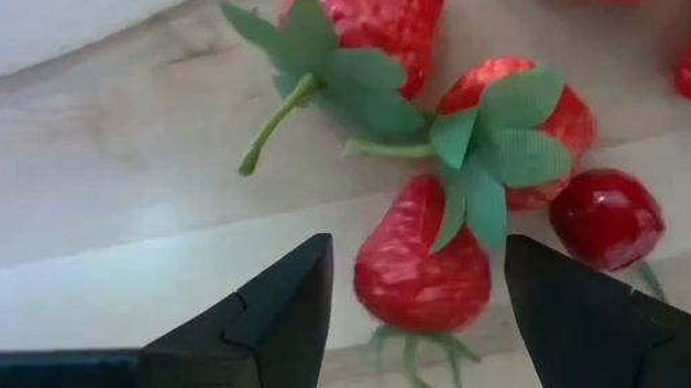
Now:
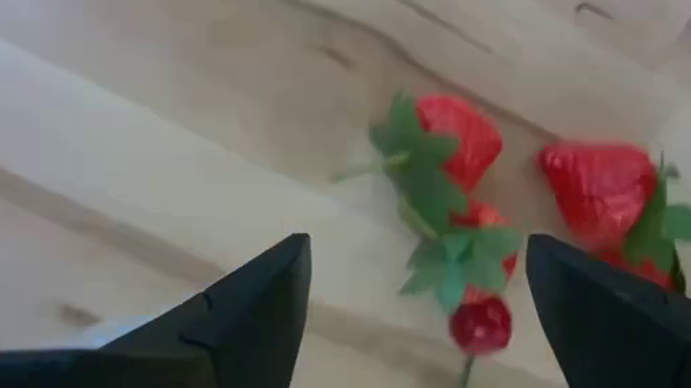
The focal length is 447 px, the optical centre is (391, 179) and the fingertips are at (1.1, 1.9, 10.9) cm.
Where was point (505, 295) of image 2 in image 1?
[604, 166]
